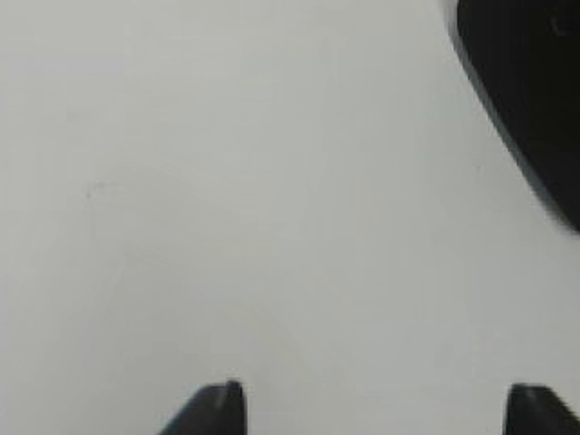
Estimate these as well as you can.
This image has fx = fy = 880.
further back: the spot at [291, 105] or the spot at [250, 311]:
The spot at [291, 105]
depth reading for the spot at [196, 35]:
442 mm
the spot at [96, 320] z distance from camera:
360 mm
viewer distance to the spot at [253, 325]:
351 mm
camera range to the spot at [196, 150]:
402 mm
